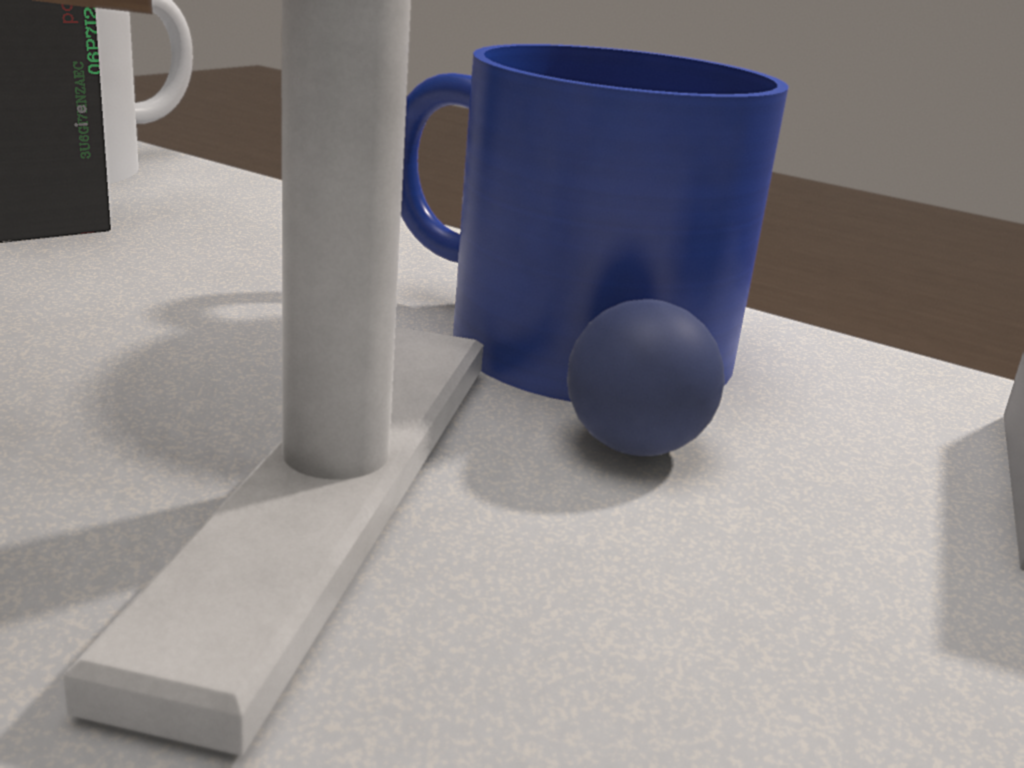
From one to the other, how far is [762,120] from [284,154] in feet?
0.451

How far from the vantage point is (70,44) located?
36.5cm

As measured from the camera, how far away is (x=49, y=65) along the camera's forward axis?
0.363m

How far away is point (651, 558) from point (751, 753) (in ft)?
0.189

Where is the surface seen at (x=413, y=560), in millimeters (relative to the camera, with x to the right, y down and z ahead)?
(-21, 37, 218)

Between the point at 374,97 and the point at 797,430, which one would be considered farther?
the point at 797,430

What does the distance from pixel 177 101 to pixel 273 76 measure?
5721 millimetres

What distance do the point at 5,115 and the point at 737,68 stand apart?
248 millimetres

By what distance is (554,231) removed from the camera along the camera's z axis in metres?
0.279

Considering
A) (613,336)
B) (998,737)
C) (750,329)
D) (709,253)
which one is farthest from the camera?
(750,329)

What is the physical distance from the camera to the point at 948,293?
3.277 metres

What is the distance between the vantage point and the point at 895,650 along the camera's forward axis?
0.205 metres

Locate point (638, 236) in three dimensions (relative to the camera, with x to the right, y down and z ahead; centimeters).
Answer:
(3.3, -3.9, 27.5)

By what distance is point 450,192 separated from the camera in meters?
3.865

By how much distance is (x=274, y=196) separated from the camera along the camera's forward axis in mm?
465

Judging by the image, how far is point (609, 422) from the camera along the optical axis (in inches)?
9.98

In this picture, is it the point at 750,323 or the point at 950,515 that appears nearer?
the point at 950,515
